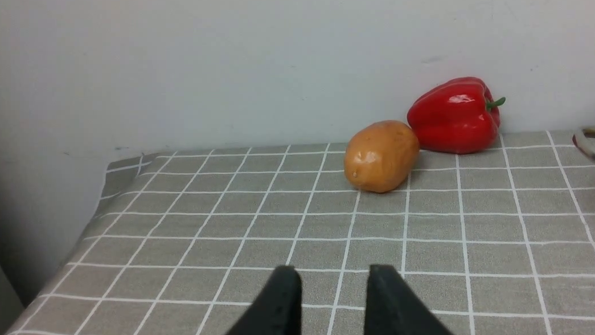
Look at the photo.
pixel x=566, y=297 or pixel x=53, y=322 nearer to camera pixel x=566, y=297
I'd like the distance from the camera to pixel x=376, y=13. around 50.8cm
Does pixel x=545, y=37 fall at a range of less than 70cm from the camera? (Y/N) Y
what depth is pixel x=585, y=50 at around 49.3cm
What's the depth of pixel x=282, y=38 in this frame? around 53.9cm
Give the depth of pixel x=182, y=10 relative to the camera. around 54.2cm
